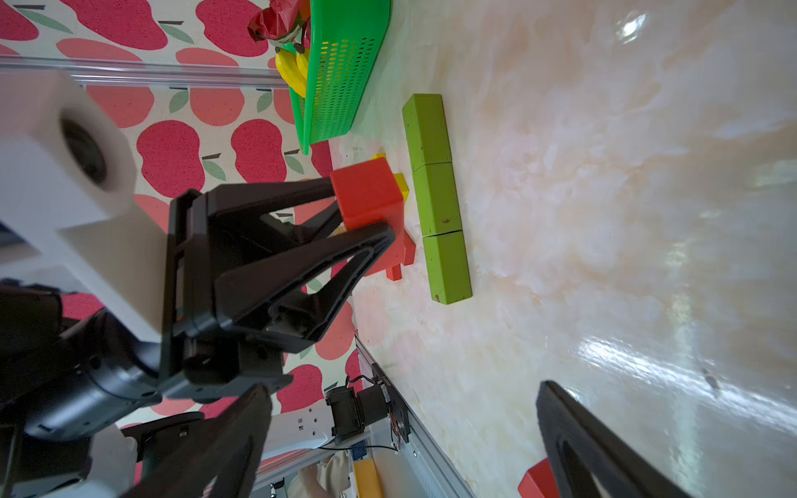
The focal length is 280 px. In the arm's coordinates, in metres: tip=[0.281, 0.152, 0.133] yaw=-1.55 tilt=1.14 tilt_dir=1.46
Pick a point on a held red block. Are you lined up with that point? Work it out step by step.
Held red block: at (366, 194)
Going straight down, the gripper lands at: (626, 310)
Offset right in the image ~ -0.062 m
Offset up in the image ~ 0.055 m
Image right, in the arm's axes = (cos(yaw), sin(yaw)) = (cos(-1.55), sin(-1.55)) = (0.021, -1.000)
Image up, in the arm's axes = (-sin(yaw), cos(yaw)) = (1.000, 0.021)
Move = offset right * image right + offset up * image up = -0.062 * (0.021, -1.000) + 0.055 * (1.000, 0.021) = (0.054, 0.063) m
Goal = tip + move = (0.281, 0.152) + (0.054, 0.063) = (0.335, 0.215) m
Distance to move = sqrt(0.054**2 + 0.063**2) = 0.083 m
Lined up (within 0.02 m)? 0.083 >= 0.02, so no
